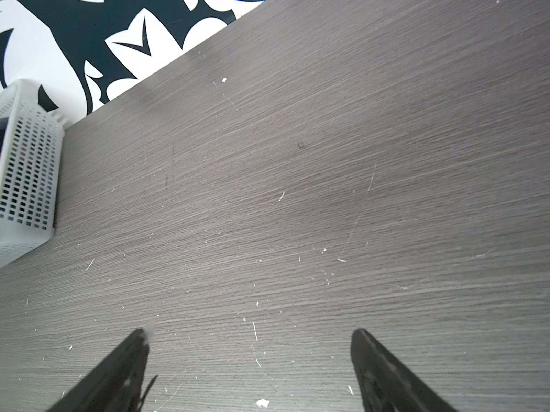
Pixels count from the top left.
From the lens, the spot at pixel column 126, row 102 is about 44.5 centimeters away.
Along the camera's viewing axis, the spot at pixel column 246, row 350 is 23.0 centimeters out.
Of the spot at pixel column 266, row 34 and the spot at pixel column 299, row 252, the one with the larger depth is the spot at pixel column 266, row 34.
The distance between the camera and the spot at pixel column 246, row 258 comes out to 25.8 centimeters.
The distance from the camera to the spot at pixel column 218, row 175 is 30.5 centimeters.
The camera depth at the spot at pixel column 77, row 43 is 39.4 centimeters.
Straight-line distance, the spot at pixel column 246, row 350 to the spot at pixel column 218, row 175: 19.5 centimeters.
